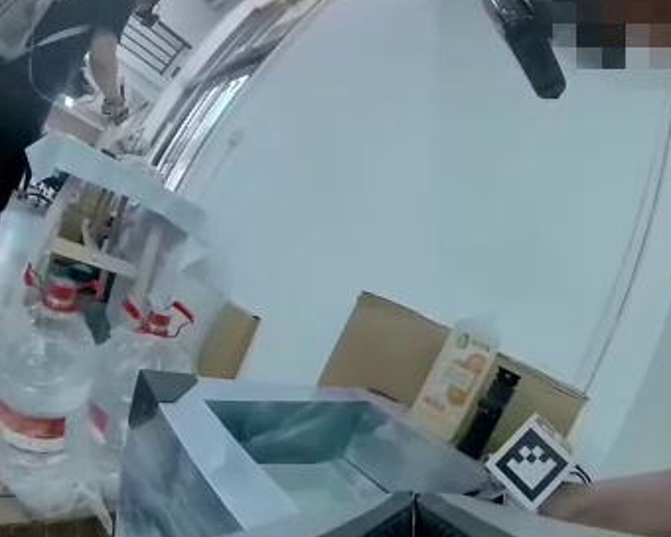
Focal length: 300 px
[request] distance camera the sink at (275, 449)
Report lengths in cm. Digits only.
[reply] 37.0
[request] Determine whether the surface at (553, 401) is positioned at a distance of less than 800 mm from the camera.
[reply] yes
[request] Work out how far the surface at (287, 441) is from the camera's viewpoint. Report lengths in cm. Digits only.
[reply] 38.3
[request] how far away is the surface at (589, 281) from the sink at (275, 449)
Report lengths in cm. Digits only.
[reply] 69.1
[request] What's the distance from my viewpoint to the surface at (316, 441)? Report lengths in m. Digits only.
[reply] 0.433
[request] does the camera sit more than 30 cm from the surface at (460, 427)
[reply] yes
